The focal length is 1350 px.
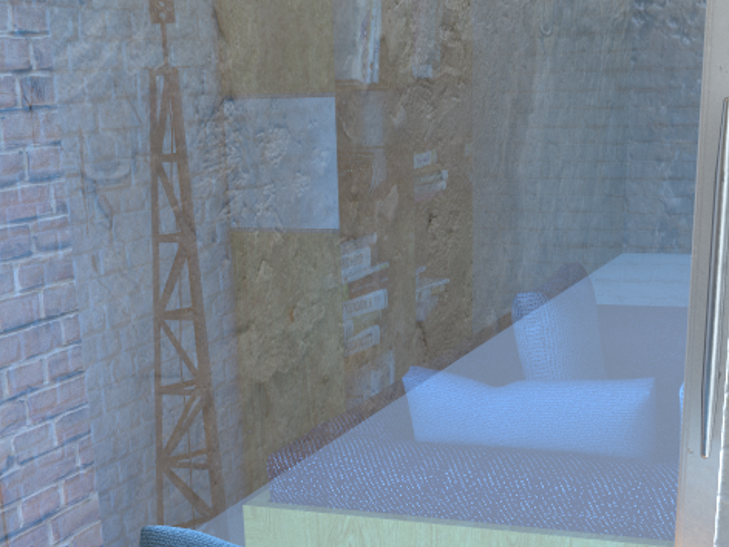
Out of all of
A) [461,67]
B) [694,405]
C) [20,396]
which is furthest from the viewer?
[20,396]

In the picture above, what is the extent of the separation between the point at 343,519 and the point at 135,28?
906 mm

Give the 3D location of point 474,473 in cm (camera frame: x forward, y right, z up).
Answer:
(230, 19, -34)

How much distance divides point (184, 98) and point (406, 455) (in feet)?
2.33

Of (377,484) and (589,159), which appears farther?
(377,484)

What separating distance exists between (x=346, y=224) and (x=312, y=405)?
321 mm

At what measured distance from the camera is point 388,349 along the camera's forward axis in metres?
2.32

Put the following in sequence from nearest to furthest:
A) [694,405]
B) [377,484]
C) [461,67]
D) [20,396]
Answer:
[694,405] < [461,67] < [377,484] < [20,396]

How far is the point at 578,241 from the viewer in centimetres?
218

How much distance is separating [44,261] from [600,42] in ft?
3.54

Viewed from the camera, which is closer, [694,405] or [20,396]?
[694,405]

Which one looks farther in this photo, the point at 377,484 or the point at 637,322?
the point at 377,484

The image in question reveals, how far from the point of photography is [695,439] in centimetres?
209

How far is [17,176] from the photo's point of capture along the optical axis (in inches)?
100

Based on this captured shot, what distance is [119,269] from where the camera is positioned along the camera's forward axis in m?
2.50

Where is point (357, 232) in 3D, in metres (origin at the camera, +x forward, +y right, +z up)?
(2.32, -0.01, 0.06)

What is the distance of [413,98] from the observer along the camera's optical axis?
225cm

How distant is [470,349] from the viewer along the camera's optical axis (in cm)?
227

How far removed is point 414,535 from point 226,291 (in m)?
0.54

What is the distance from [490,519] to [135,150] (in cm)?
89

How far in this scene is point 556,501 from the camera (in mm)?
2249

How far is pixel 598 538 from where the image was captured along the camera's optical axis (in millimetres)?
2231

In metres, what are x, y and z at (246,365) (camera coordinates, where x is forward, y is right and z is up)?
(2.43, -0.21, -0.16)
